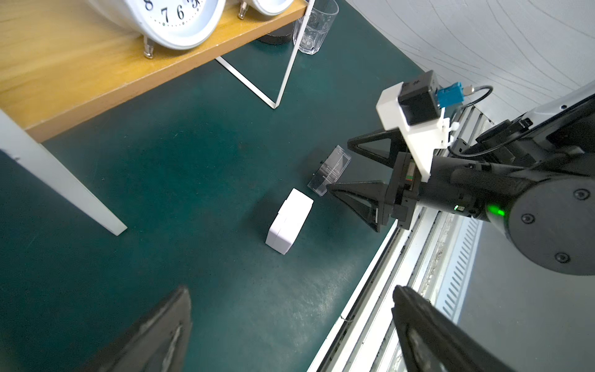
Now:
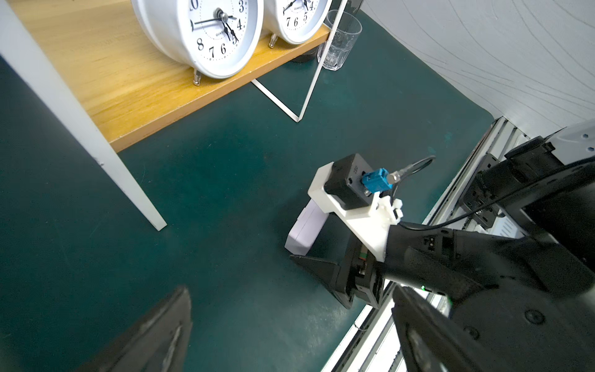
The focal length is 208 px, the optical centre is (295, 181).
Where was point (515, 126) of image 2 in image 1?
[481, 112]
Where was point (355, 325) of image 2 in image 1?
[341, 317]
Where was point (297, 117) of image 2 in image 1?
[274, 103]
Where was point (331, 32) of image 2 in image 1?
[308, 7]
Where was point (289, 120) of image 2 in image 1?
[265, 107]
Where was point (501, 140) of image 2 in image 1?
[469, 125]
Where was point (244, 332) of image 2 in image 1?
[225, 339]
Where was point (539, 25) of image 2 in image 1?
[504, 14]
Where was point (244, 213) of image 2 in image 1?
[219, 209]
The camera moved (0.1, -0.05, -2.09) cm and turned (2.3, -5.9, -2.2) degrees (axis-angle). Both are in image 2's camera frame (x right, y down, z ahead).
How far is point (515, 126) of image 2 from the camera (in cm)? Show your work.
In image 1: (481, 112)
Lens distortion: small
With the camera's turn undone = (481, 112) rotated by (-2.3, 5.9, 2.2) degrees = (524, 123)
Disparity in x = 524 − 515 = 9 px, too small to triangulate
Depth by eye ≈ 61.2 cm
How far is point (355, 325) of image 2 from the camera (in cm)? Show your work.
In image 1: (341, 317)
Lens distortion: small, but non-square pixels can throw off triangulation
Depth by eye ≈ 28.0 cm
